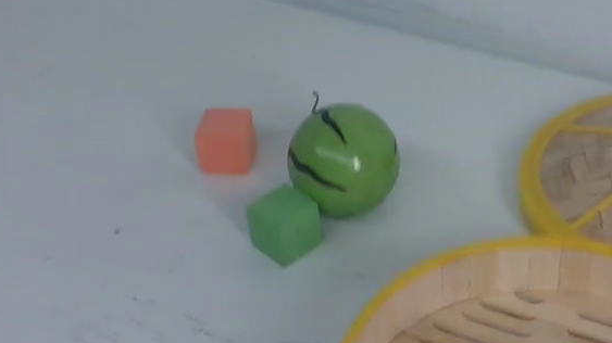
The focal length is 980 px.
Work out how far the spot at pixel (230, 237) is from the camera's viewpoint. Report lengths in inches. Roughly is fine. I'd say 28 in.
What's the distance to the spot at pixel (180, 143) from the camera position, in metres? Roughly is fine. The depth is 0.81 m.
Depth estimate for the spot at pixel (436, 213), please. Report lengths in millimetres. The spot at pixel (436, 213) sits about 701 mm away.
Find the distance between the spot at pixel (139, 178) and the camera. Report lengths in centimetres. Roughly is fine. Estimated at 78 cm.
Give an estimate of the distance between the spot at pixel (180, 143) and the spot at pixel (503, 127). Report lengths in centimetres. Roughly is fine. 26 cm
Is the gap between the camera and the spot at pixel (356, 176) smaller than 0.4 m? No.
